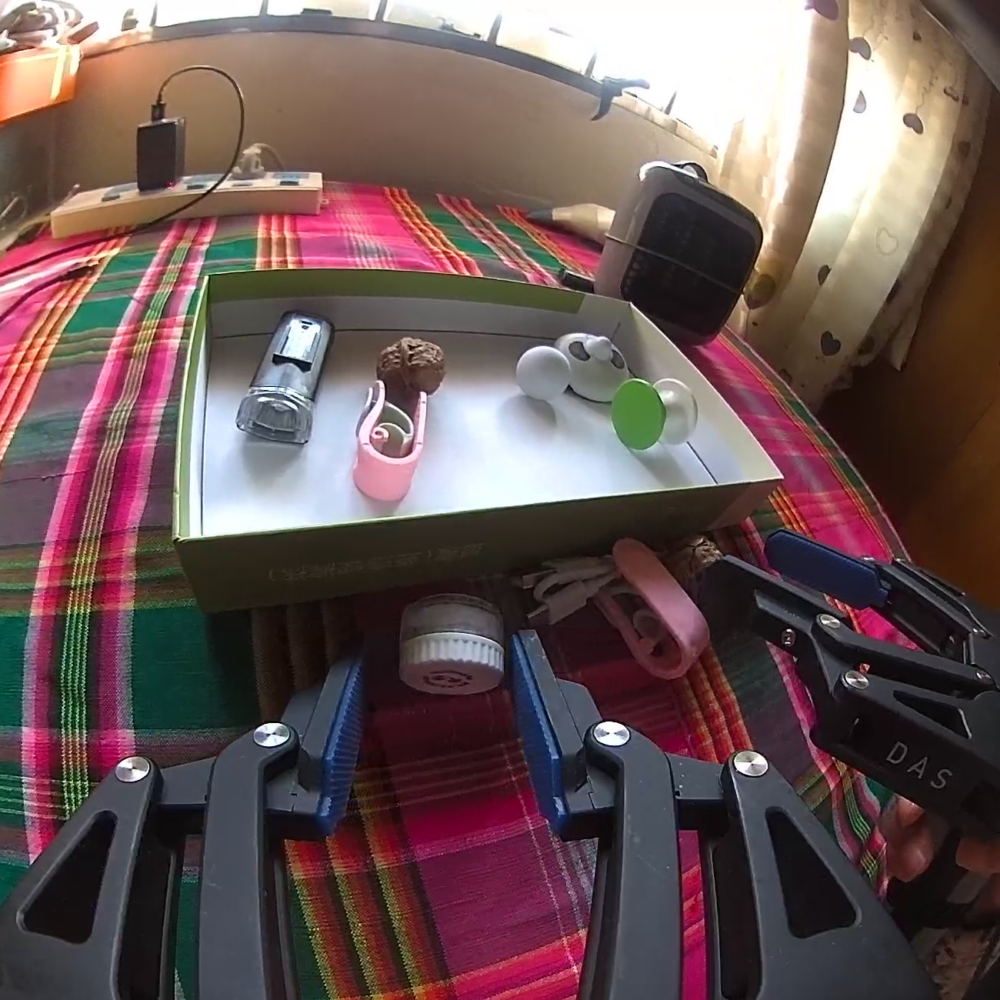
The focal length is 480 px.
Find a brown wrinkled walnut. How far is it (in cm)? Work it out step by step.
Position in the image: (408, 366)
Edges: (385, 387), (440, 347)
Span in pixels = sqrt((440 - 385)^2 + (387 - 347)^2) = 68 px
Real span: about 2.7 cm
Depth = focal length * real span / span in pixels = 480 * 2.7 / 68 = 19.1 cm
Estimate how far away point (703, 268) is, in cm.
27.0
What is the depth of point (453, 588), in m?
0.14
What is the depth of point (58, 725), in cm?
9.0
